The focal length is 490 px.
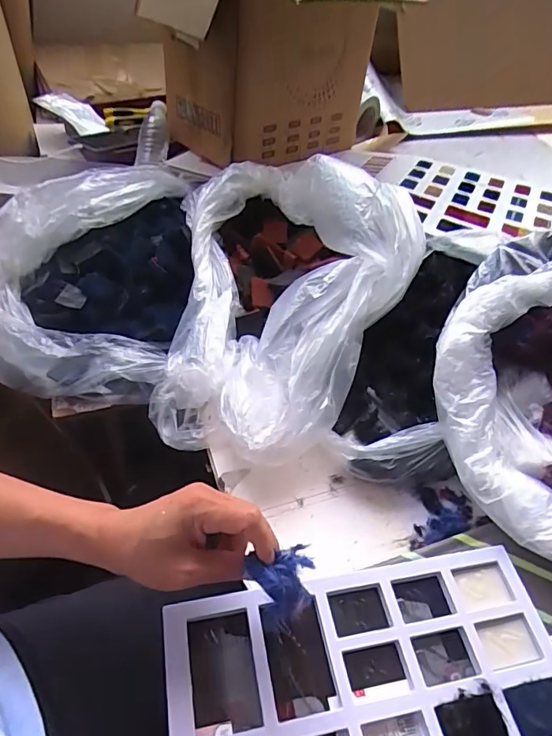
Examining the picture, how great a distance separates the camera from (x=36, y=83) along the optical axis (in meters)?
1.146

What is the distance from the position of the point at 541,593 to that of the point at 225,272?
57.9cm

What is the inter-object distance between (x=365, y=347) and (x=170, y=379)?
0.269 m

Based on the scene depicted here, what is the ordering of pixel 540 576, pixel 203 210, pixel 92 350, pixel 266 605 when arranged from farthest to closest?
pixel 203 210 > pixel 92 350 > pixel 540 576 > pixel 266 605

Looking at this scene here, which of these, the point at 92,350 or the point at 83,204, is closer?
the point at 92,350

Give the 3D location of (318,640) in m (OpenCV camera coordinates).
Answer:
(0.038, 0.246, 0.440)

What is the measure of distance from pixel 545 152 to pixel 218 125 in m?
0.947

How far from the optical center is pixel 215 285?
28.07 inches

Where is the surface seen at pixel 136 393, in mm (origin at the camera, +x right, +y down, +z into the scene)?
(-189, 35, 660)

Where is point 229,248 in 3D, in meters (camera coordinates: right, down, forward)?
(-0.082, -0.212, 0.866)

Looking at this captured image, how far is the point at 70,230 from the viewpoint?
824 mm

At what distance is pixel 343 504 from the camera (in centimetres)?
58.9

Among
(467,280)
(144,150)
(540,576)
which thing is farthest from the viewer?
(144,150)

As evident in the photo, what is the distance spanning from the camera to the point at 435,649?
0.449m

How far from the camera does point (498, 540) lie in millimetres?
523

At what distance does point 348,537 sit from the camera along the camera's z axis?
1.839 ft

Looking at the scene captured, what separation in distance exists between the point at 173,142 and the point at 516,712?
1215 mm

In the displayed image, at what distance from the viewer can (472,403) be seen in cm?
55.8

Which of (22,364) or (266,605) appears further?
(22,364)

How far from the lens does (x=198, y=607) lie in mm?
440

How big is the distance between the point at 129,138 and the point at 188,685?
4.261 ft

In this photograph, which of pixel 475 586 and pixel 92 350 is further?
pixel 92 350

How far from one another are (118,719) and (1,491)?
0.227 m
